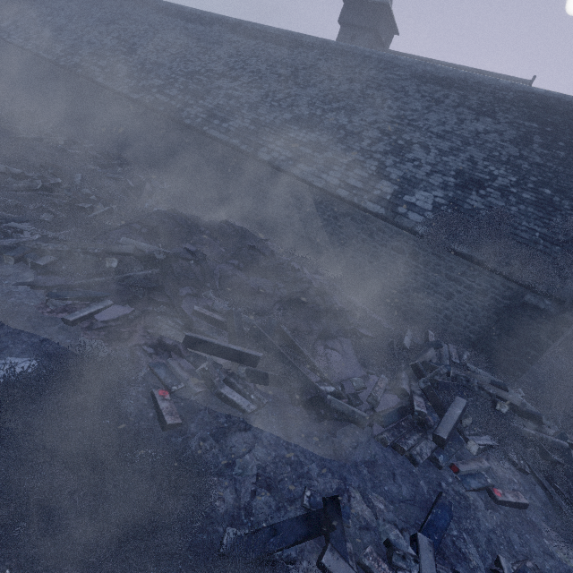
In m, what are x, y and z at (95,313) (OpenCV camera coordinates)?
(-3.45, 0.49, 5.16)

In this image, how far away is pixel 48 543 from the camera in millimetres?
2537

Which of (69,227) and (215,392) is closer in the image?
(215,392)

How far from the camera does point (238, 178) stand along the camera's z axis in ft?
41.5

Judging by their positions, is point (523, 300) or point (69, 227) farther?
point (523, 300)

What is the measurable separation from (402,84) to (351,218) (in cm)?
770

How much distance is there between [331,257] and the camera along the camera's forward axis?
11.1m

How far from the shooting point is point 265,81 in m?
14.4

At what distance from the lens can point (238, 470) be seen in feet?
12.3

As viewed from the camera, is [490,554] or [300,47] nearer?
[490,554]

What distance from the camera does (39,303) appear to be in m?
5.04

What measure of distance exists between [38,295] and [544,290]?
37.8 feet

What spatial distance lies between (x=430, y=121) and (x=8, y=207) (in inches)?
554

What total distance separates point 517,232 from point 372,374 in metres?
6.65

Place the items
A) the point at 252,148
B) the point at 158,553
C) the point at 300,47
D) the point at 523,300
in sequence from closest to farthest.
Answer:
the point at 158,553
the point at 523,300
the point at 252,148
the point at 300,47

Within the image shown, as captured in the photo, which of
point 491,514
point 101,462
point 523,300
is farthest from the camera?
point 523,300

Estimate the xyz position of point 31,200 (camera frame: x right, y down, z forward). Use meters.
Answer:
(-6.92, -2.35, 7.79)

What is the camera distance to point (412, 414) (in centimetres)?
538

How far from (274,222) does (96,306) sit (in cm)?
813

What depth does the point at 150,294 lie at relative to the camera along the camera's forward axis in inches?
226

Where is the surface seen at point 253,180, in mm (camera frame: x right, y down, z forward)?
(-1397, -4536, 12250)

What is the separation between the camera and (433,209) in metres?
9.52

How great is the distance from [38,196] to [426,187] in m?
11.8
